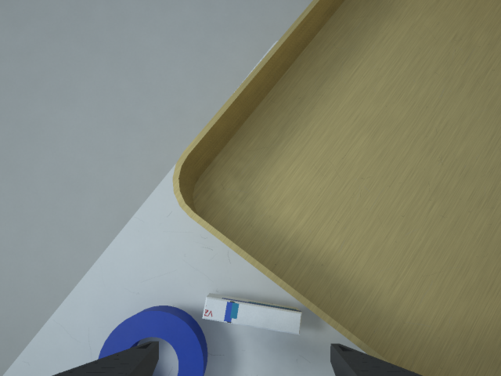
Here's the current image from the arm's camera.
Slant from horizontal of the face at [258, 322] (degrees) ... 1
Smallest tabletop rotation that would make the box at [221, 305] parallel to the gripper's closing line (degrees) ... 8
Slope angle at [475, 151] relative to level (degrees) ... 0
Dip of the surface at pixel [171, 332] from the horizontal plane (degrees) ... 0
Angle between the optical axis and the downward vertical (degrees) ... 13
